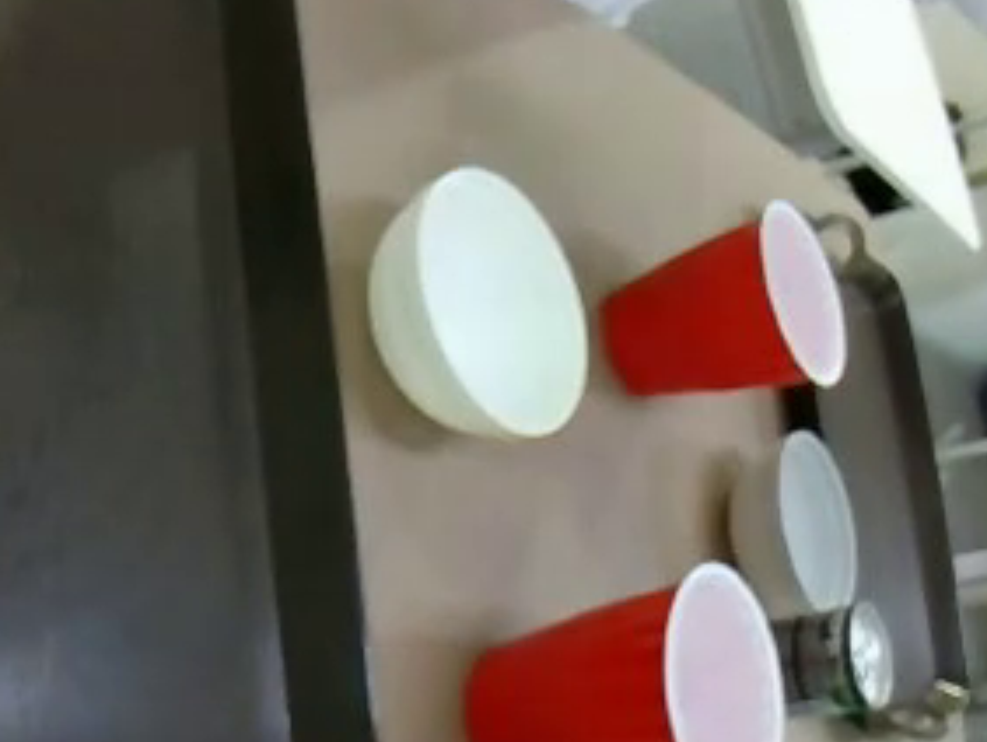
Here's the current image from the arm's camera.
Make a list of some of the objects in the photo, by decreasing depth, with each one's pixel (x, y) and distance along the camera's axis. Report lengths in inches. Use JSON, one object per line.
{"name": "small dark tray", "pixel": [873, 421], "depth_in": 39.6}
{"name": "white bowl", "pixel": [792, 526], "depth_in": 28.1}
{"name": "red plastic cup", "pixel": [754, 306], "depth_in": 23.5}
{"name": "white bowl", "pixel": [477, 309], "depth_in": 19.4}

